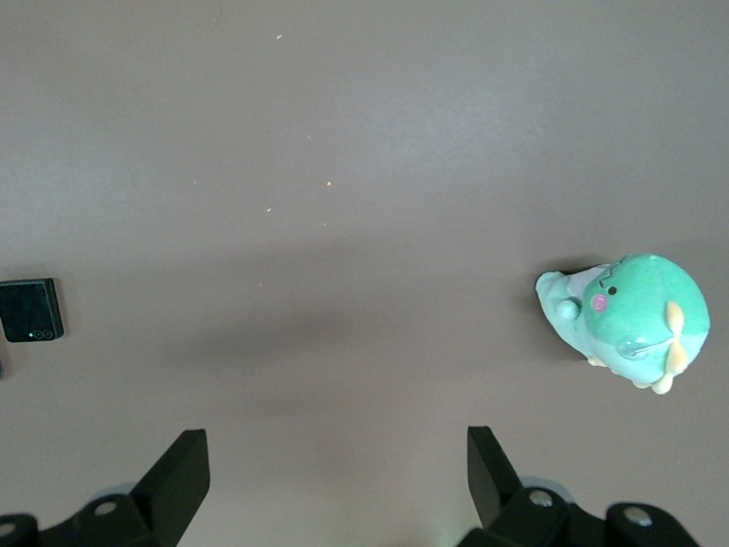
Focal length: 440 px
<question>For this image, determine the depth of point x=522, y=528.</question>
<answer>~3.7 inches</answer>
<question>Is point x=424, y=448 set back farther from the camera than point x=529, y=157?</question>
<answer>yep</answer>
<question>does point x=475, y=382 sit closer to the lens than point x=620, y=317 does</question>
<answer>nope</answer>
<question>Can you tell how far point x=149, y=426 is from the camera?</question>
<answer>~24.5 inches</answer>
